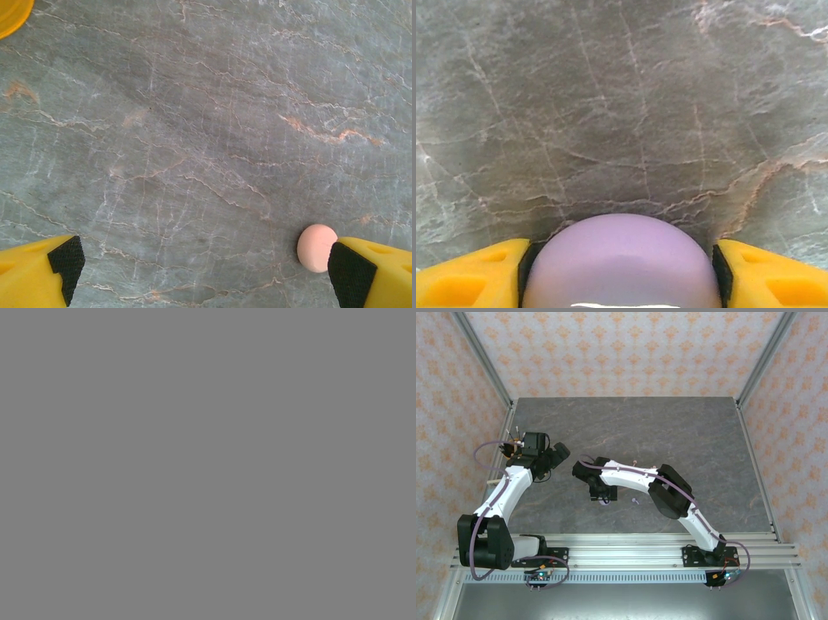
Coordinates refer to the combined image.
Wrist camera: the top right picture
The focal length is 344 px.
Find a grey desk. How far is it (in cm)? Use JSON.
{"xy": [604, 51], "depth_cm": 7.5}
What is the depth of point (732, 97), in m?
0.08
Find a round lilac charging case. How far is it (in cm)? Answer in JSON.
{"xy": [622, 257], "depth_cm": 7.5}
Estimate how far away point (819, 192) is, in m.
0.09
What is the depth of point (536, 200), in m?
0.09
